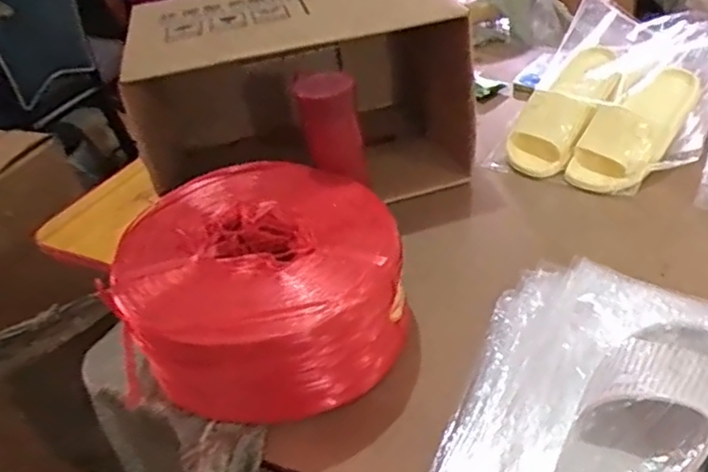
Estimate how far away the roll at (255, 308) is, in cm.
64.0
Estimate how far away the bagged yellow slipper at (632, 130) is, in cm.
88.2
